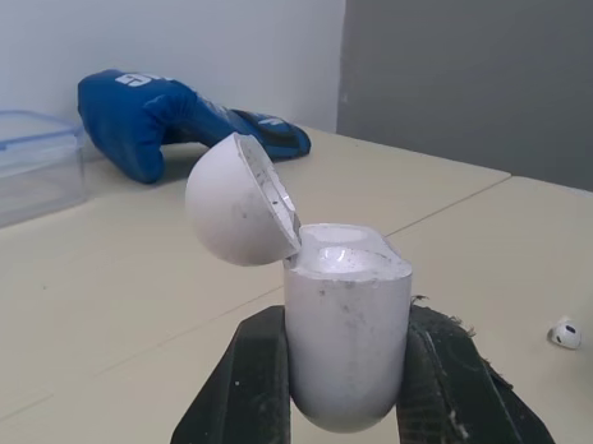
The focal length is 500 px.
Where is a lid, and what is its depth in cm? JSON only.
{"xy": [240, 209], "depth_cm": 7.0}
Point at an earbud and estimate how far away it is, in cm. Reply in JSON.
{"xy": [564, 333], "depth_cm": 29.4}
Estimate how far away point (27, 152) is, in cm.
43.7
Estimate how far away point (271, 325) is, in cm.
8.1
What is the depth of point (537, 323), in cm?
32.3
